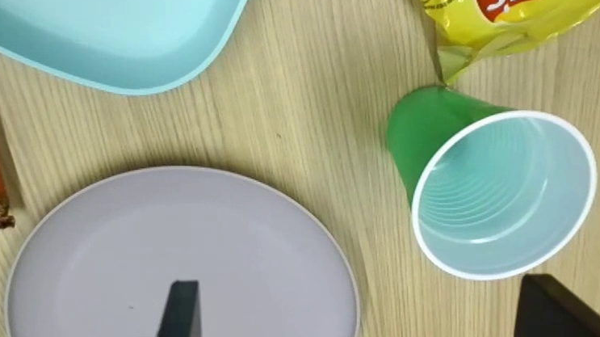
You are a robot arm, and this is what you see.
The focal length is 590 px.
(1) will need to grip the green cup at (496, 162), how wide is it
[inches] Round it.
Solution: It measures about 4in.
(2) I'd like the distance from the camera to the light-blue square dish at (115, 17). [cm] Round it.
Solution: The depth is 36cm.
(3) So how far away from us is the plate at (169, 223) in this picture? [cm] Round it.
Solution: It's about 42cm away.
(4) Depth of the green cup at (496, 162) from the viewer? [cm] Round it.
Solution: The depth is 37cm.
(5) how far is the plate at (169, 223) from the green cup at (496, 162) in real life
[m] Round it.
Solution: I get 0.22m.
